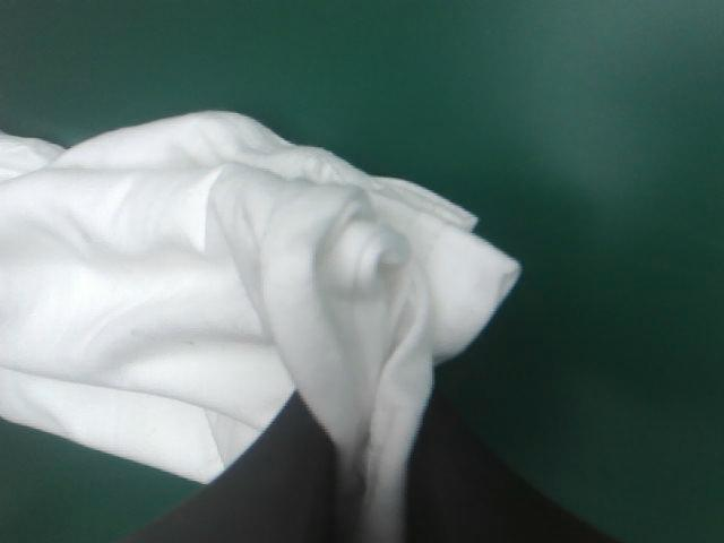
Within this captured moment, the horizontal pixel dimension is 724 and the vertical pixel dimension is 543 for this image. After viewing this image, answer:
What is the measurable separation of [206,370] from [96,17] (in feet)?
0.367

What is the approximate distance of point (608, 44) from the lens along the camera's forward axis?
106mm

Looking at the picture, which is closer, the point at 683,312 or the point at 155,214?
the point at 683,312

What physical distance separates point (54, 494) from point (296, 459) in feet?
0.845

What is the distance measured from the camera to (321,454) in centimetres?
7.9

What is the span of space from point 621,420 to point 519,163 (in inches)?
2.39

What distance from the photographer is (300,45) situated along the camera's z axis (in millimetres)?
140

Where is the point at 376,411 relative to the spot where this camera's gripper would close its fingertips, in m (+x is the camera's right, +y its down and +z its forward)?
(0.001, -0.006, -0.035)

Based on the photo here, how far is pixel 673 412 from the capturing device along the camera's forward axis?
0.387ft

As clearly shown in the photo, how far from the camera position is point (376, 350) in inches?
3.58

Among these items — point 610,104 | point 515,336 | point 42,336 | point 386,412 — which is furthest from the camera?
point 42,336

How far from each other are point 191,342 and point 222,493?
8.5 centimetres

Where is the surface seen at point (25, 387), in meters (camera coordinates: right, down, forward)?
(-0.128, 0.054, 0.215)

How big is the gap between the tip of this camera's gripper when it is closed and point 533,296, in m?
0.043

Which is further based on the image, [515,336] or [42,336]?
[42,336]

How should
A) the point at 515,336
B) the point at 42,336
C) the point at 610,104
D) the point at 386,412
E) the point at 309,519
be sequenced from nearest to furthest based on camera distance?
the point at 309,519, the point at 386,412, the point at 610,104, the point at 515,336, the point at 42,336

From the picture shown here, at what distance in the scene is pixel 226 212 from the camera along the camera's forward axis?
116mm

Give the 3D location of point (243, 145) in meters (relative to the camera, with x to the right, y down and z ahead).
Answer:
(-0.029, -0.025, 0.137)

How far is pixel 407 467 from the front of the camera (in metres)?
0.080

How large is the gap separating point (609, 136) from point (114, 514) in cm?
25.2

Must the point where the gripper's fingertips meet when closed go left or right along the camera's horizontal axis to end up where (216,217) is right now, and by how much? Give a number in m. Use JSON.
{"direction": "left", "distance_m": 0.033}

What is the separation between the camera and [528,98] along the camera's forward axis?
4.50 inches

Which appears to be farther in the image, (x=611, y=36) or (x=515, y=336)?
(x=515, y=336)

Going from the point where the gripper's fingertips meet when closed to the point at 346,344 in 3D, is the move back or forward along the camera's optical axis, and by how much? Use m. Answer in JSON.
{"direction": "back", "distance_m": 0.033}

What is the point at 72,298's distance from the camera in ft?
0.557

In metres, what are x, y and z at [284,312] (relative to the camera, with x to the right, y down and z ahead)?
(-0.012, 0.011, 0.090)

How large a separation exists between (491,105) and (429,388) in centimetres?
6.2
